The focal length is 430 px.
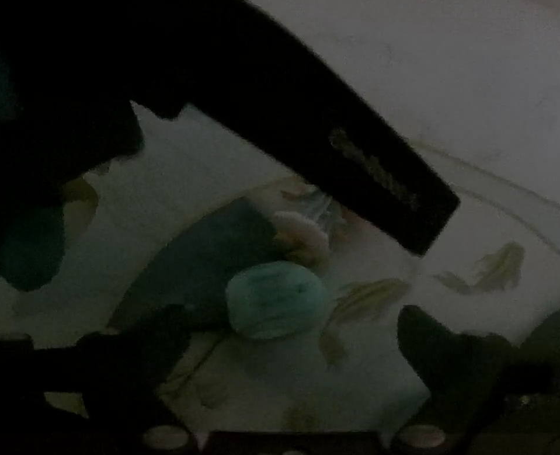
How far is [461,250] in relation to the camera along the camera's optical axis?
19.6 centimetres

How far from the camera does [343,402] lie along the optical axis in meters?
0.156

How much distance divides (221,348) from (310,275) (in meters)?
0.047

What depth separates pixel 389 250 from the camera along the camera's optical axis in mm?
198

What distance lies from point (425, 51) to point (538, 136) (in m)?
0.108

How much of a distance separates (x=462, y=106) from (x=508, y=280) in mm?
127

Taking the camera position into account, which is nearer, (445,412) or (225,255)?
(445,412)

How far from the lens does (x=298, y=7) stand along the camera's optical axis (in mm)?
334

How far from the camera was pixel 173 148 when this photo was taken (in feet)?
0.780

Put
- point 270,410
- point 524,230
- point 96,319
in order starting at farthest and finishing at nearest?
point 524,230, point 96,319, point 270,410

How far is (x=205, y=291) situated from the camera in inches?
7.35

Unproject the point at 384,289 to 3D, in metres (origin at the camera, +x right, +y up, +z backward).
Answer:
(0.046, -0.027, -0.186)

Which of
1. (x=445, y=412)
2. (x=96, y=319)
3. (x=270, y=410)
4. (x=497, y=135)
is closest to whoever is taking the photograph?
(x=445, y=412)

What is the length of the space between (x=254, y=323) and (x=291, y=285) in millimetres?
21

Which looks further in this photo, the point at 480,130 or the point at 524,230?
the point at 480,130

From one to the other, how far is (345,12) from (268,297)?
0.267 metres

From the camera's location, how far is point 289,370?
0.541 feet

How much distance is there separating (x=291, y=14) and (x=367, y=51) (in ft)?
0.259

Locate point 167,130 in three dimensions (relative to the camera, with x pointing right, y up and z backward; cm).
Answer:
(-6.6, 5.7, -24.6)

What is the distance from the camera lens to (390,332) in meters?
0.173

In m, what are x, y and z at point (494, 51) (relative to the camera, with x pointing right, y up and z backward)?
(0.172, 0.141, -0.299)

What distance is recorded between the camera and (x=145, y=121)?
0.251 meters

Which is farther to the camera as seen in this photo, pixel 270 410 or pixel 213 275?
pixel 213 275
